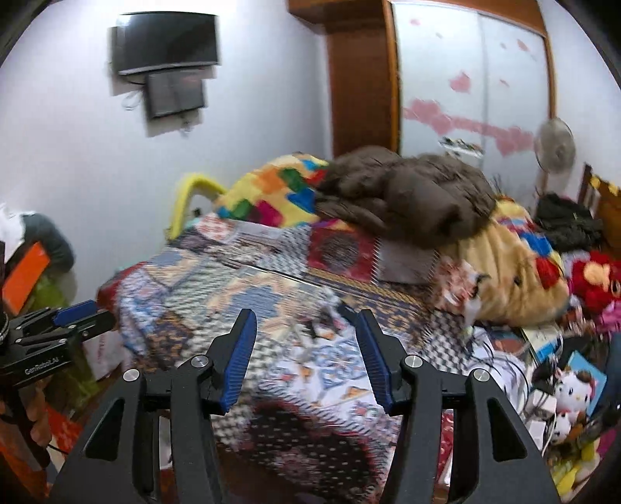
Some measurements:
Query: Estimate the depth separation of the point at <369, 60> relative to the point at <393, 348>. (Unit: cm)
Result: 186.3 cm
Query: how far away is the point at <266, 217> from the point at <369, 60>
(Unit: cm)
Result: 249.1 cm
Query: I need to know if the point at <177, 240> is closer than 100 cm to the camera. (Y/N)
Result: Y
Query: camera to the point at <295, 399> distance pls
(Unit: cm)
Result: 33.8 cm
